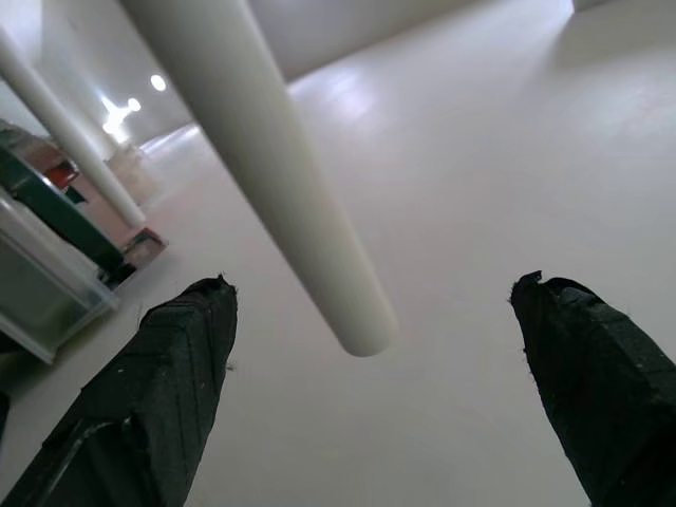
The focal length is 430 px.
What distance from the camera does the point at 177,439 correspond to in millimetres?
71

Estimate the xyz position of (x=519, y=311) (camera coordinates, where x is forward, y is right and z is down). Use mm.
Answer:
(101, 43, 15)

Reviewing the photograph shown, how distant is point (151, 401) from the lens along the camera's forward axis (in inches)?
2.49

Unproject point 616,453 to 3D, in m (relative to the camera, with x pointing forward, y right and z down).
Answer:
(0.068, 0.044, 0.033)

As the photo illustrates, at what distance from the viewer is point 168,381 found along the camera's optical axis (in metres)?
0.07

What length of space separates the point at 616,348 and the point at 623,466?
0.059ft

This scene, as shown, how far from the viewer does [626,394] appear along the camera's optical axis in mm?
66

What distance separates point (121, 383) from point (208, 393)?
0.02 metres

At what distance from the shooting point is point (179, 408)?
0.07m

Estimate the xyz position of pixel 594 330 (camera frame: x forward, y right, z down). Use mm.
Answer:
(75, 45, 14)

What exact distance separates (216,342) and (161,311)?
0.043 ft

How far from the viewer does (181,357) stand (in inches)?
2.86

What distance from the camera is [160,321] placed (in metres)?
0.08

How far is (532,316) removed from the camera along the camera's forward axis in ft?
0.31

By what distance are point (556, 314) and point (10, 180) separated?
1049mm

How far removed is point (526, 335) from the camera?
0.321 feet
